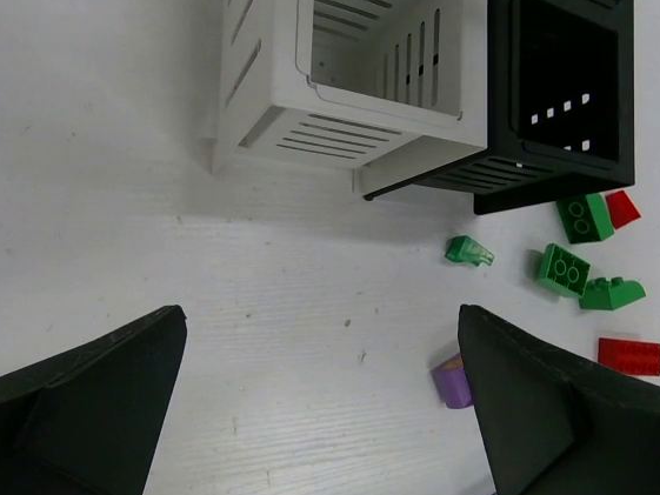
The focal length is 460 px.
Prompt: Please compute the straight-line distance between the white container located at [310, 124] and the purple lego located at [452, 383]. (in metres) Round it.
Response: About 0.22 m

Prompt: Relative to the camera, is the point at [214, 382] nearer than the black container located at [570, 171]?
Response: No

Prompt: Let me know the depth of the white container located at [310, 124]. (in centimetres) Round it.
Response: About 23 cm

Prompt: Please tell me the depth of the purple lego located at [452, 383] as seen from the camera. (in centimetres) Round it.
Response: About 34 cm

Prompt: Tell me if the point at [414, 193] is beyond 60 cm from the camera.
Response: No

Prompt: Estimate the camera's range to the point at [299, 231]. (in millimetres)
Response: About 314 mm

